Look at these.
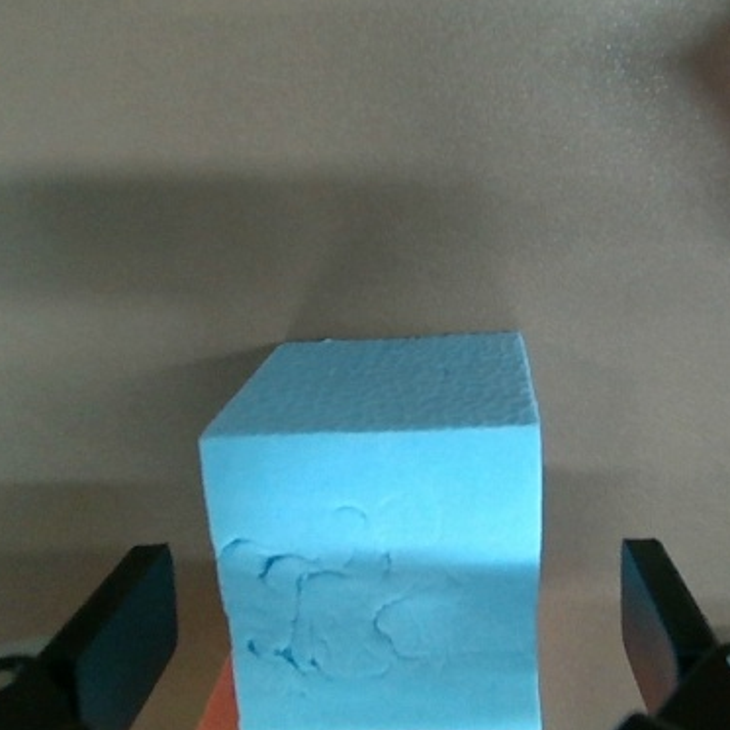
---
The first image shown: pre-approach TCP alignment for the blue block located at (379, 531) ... 0 centimeters to the left, 2 centimeters up.
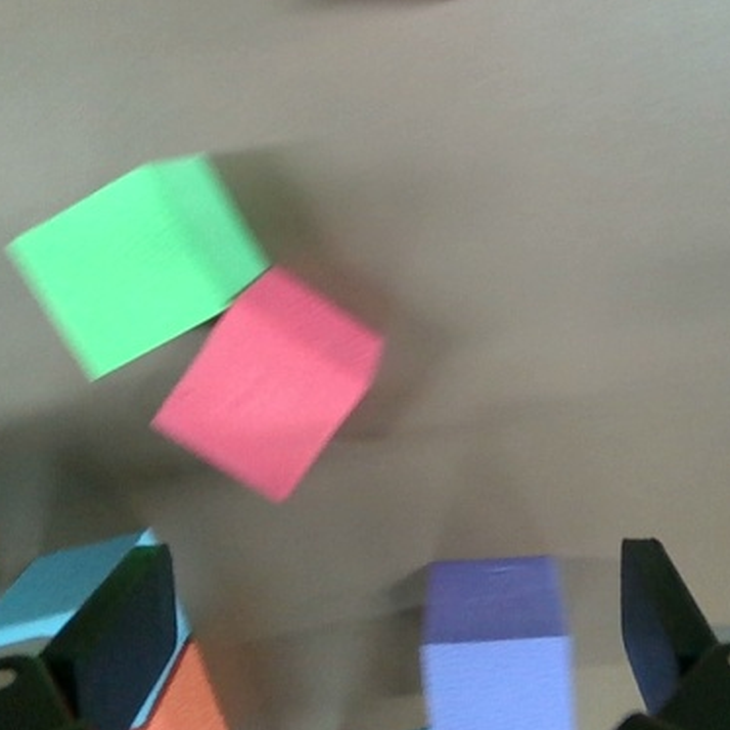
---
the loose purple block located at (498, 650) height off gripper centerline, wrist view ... 11 centimeters down.
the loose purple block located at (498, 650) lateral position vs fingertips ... 3 centimeters to the right.
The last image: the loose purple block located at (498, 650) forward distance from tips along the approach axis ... 14 centimeters.
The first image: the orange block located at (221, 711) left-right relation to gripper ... Left.
